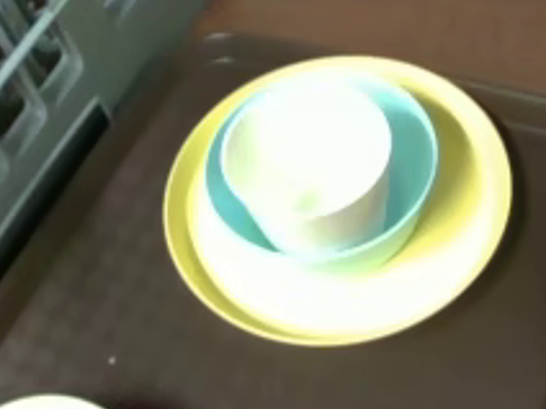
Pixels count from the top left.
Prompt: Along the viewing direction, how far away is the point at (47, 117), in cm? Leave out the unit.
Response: 47.6

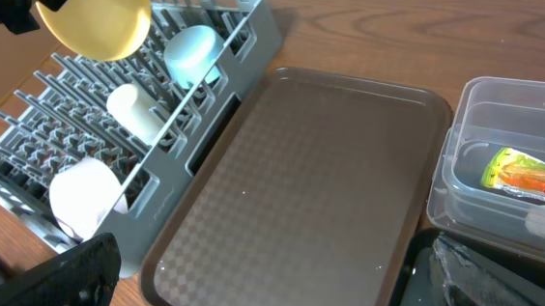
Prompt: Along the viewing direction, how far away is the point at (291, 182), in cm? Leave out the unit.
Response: 43.0

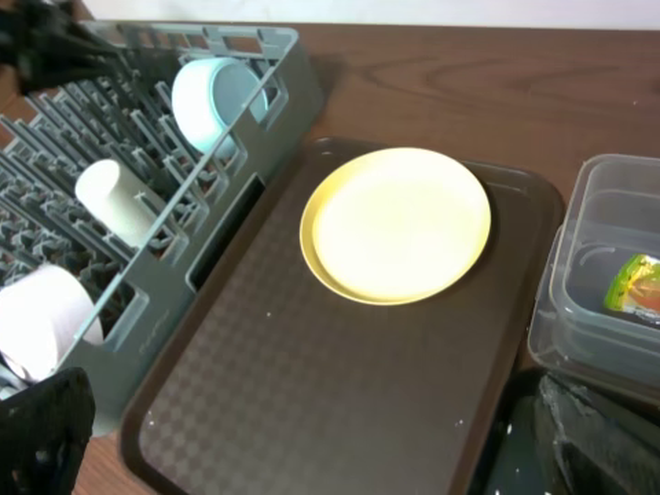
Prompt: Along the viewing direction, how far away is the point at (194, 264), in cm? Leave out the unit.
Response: 46.3

